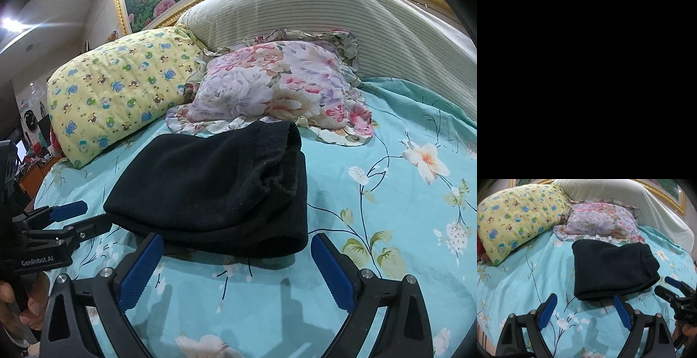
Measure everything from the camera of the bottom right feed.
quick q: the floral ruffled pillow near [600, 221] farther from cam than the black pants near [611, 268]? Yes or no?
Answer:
Yes.
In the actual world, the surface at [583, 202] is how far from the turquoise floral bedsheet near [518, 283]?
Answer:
Somewhere around 489 mm.
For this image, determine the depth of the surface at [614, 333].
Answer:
128 mm from the camera.
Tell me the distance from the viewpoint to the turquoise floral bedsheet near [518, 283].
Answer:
Depth: 181 mm.
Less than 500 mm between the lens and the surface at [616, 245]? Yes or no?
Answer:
Yes.
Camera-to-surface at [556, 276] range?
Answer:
217 mm or so.
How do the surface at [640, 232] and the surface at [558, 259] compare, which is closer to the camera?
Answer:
The surface at [558, 259], it seems.
